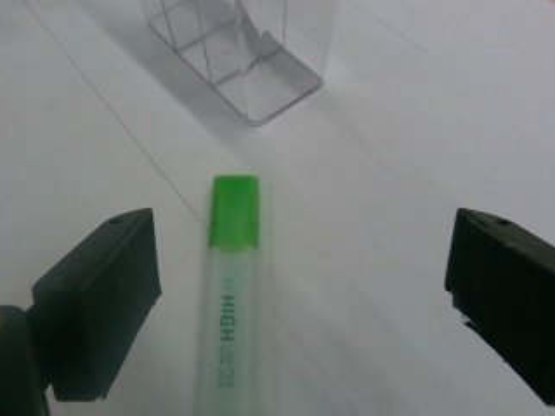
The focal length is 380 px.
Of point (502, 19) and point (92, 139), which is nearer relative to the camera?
point (92, 139)

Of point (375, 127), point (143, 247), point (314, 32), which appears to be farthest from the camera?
point (375, 127)

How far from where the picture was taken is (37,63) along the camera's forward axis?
246 mm

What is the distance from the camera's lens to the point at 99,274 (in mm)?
68

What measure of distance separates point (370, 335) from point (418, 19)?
8.85 inches

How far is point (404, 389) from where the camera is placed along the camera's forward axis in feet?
0.530

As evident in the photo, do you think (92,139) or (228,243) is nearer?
(228,243)

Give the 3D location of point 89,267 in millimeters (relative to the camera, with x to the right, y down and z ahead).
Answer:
(-35, 11, 68)

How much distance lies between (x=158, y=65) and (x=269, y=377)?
0.202 metres

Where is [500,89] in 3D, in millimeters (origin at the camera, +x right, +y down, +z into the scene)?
(141, -75, 241)

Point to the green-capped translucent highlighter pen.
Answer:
(231, 286)

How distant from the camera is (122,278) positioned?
77mm

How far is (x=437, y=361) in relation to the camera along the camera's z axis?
16.7 centimetres

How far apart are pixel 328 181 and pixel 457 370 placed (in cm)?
10.8

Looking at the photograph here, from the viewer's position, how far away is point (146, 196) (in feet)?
0.659

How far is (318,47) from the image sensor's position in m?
0.210

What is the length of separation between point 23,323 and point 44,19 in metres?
0.289

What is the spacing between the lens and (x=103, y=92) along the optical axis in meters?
0.234
